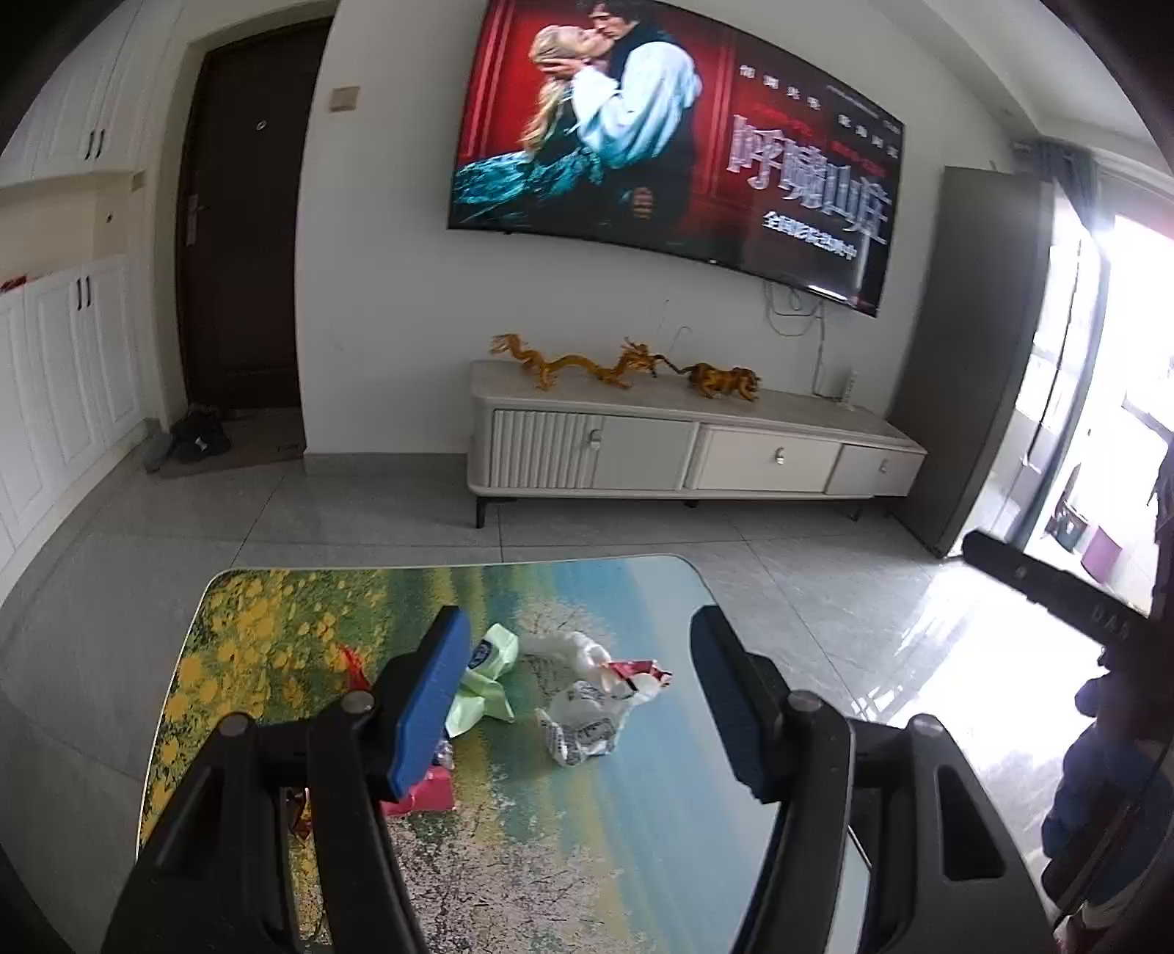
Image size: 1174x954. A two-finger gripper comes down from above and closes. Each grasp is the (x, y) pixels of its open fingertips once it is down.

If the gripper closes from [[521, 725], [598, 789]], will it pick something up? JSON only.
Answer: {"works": false, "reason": "off_balance"}

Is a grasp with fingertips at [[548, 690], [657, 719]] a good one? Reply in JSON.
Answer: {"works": true}

